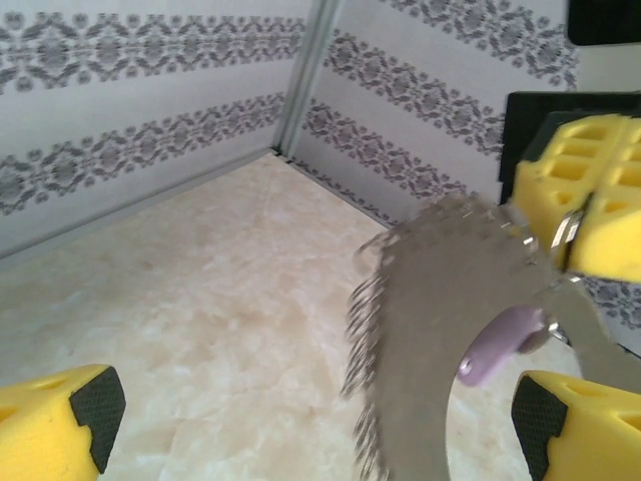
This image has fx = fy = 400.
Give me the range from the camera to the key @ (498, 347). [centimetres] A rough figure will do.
14 centimetres
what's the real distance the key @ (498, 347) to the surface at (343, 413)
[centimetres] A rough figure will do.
31 centimetres
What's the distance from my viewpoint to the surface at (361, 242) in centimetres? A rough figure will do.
66 centimetres
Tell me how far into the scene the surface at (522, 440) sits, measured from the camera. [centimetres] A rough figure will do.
9 centimetres
